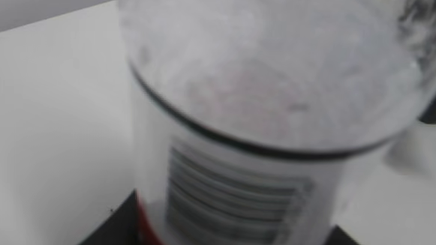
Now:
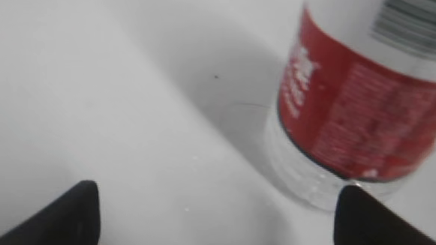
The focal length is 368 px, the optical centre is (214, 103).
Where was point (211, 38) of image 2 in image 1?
[123, 162]
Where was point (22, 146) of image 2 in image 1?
out of view
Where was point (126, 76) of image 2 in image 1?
[17, 222]
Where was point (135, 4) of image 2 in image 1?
[40, 128]
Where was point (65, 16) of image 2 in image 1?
out of view
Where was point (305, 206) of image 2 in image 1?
out of view
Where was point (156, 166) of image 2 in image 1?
out of view
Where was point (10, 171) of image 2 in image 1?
out of view
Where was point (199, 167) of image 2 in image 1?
out of view
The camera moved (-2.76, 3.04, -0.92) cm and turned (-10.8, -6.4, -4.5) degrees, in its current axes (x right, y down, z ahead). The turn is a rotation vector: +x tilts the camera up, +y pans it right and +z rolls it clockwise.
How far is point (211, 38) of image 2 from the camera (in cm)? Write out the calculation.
Same point in image 1: (123, 162)
Lens distortion: small
Without the rotation = (123, 162) rotated by (10.8, 6.4, 4.5) degrees = (165, 86)
Shift in y = 86 - 38 = 48 px
Pixels from centre = 86 - 103 = -17 px
Depth = (focal length · move down - pixels from centre · move ahead) / shift = (368 · 3.04 - (-17) · (-0.92)) / 48 = (1118.72 - 15.64) / 48 = 1103.08 / 48 = 23.0 cm
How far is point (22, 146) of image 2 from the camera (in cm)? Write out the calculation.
Same point in image 1: out of view, so can't triangulate
Depth ≈ 17.0 cm
